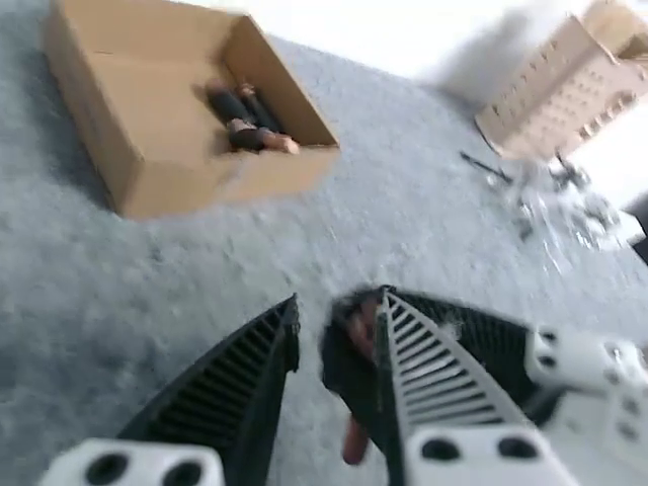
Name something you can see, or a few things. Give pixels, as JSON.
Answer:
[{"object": "box", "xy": [153, 153]}]

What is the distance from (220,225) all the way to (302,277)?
0.205ft

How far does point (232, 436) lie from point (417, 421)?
0.110 ft

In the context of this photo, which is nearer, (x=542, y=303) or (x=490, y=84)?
(x=542, y=303)

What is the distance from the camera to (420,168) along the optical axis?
1.496 feet

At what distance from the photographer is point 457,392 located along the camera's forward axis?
88mm

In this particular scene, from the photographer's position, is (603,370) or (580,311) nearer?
(603,370)

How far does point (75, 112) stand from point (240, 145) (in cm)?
10.6

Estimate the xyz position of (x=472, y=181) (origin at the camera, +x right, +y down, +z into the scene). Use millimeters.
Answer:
(159, -66, 492)

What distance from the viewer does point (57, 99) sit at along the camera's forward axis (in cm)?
28.8

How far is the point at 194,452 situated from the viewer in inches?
2.94

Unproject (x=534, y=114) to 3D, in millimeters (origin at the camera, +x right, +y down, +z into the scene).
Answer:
(254, -155, 556)

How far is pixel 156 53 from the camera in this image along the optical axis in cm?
35.4

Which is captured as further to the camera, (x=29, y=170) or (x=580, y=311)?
(x=580, y=311)

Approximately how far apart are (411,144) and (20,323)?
0.380 m

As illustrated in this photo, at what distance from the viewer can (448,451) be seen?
0.076 meters

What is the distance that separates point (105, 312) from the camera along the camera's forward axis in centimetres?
22.5

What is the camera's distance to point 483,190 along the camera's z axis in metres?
0.492
